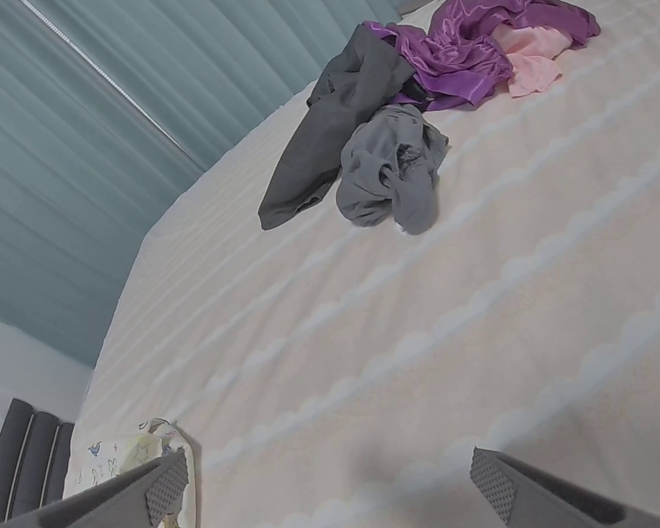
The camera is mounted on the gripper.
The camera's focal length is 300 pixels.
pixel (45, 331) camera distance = 154 centimetres
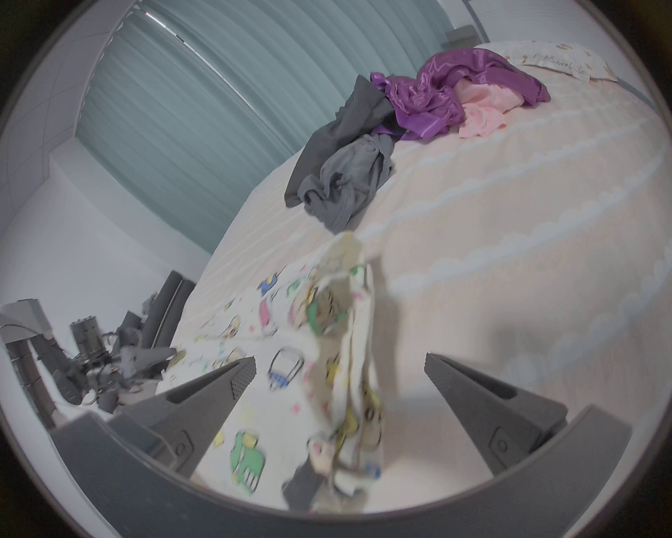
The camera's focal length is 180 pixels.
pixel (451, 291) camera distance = 11 centimetres
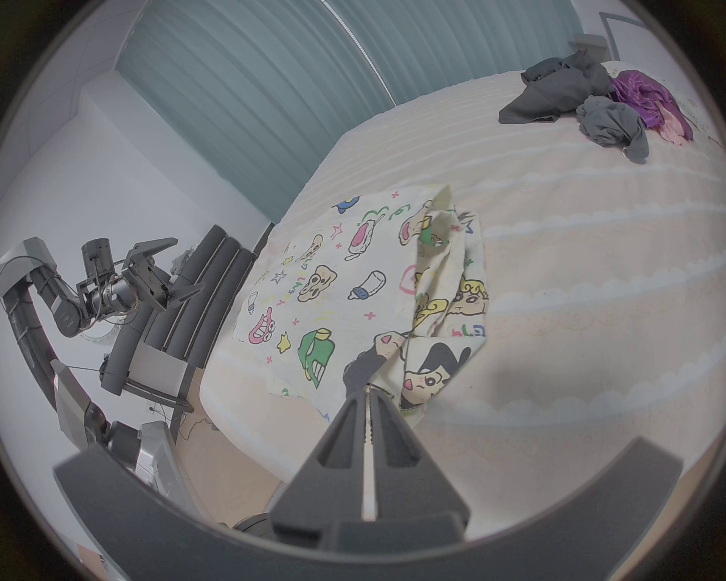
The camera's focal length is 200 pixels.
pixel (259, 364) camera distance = 22 centimetres
